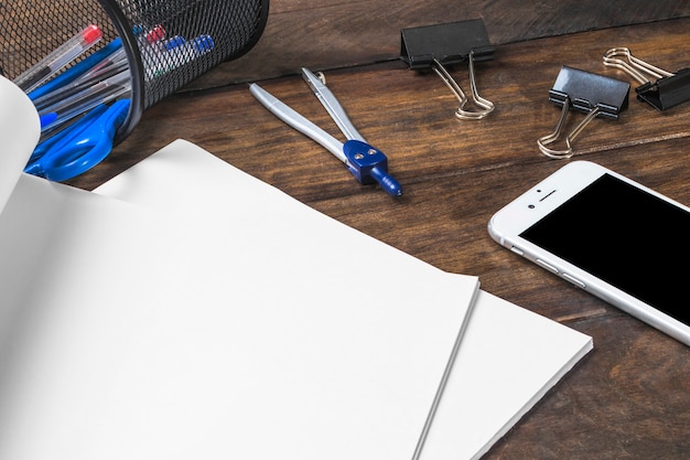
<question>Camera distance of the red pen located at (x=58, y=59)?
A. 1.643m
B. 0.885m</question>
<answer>B</answer>
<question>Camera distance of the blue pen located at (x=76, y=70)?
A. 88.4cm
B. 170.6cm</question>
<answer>A</answer>
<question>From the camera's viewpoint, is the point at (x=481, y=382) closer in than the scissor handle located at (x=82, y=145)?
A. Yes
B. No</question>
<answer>A</answer>
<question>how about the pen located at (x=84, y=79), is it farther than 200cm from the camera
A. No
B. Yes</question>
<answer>A</answer>
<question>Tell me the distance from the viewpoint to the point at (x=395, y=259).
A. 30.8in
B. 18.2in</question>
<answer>A</answer>
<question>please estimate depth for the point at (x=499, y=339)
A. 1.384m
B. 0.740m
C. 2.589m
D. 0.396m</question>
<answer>B</answer>
